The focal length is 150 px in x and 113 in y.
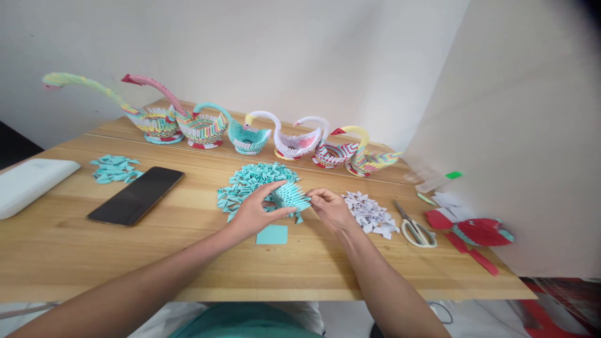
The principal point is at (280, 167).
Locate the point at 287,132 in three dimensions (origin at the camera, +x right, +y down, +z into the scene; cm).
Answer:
(3.2, -21.2, 66.5)

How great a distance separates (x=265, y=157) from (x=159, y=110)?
0.35 m

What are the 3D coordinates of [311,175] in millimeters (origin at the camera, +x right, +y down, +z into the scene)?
(103, 31, 494)

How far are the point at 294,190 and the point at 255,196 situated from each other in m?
0.07

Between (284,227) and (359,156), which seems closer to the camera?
(284,227)

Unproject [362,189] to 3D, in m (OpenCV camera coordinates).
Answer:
(0.275, 0.095, 0.498)

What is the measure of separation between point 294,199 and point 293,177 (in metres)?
0.18

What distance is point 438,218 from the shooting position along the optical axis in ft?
1.53

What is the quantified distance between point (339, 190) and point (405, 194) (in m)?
0.28

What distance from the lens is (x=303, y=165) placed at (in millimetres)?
528

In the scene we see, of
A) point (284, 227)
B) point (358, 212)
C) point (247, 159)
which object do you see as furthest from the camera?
point (247, 159)

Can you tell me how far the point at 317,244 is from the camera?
1.041 feet

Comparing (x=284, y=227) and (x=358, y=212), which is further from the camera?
(x=358, y=212)

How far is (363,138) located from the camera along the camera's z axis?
0.45 metres

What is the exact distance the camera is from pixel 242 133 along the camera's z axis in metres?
0.49

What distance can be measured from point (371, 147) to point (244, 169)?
76.2 cm

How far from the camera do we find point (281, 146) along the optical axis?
45.1cm

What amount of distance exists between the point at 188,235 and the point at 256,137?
39.3 centimetres

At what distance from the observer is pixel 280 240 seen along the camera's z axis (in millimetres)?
304

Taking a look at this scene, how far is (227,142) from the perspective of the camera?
517 millimetres

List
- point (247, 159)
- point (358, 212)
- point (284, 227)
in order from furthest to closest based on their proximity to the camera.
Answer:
point (247, 159)
point (358, 212)
point (284, 227)

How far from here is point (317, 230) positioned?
0.34 m
